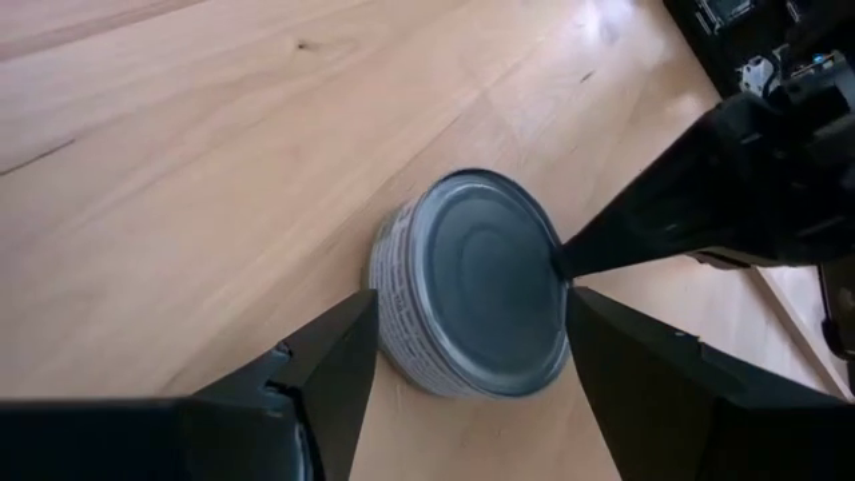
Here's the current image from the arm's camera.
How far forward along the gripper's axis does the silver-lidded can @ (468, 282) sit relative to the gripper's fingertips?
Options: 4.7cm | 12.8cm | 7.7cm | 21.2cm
4.7cm
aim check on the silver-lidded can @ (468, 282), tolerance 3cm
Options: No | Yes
Yes
